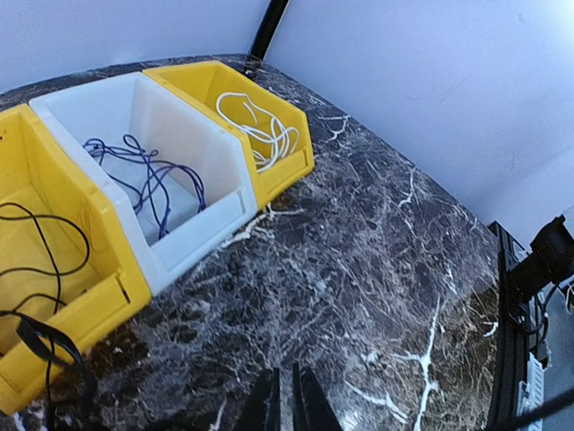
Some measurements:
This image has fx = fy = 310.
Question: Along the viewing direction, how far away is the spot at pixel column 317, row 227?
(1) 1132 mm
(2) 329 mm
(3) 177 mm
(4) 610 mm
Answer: (2)

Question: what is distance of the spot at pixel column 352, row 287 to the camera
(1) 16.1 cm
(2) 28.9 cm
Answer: (2)

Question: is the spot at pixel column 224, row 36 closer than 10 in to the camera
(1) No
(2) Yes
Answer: (1)

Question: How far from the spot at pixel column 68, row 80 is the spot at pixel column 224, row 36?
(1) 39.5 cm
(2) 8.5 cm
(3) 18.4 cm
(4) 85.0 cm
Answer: (1)

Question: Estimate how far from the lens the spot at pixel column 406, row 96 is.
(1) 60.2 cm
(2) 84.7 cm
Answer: (1)

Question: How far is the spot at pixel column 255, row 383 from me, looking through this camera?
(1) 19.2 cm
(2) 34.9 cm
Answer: (1)

